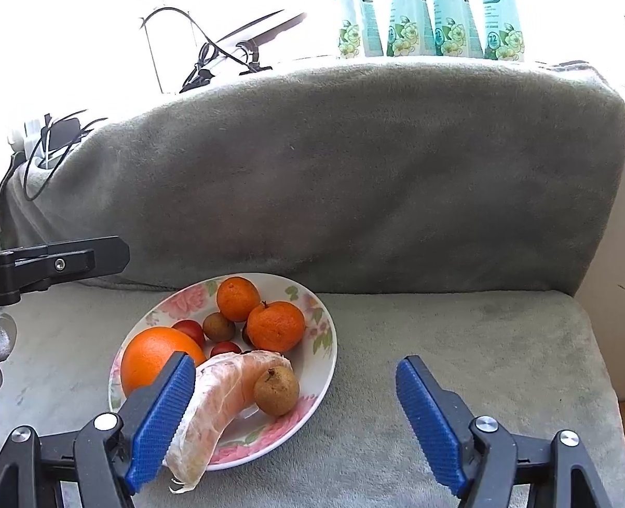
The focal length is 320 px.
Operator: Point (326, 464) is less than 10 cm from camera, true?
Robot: no
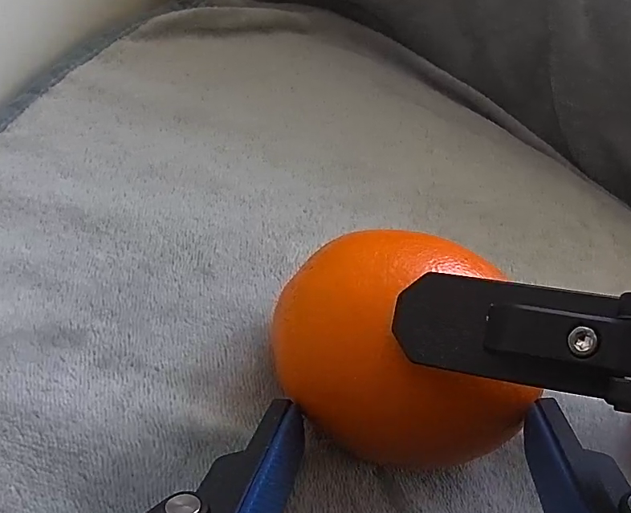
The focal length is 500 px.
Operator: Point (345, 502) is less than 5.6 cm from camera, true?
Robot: no
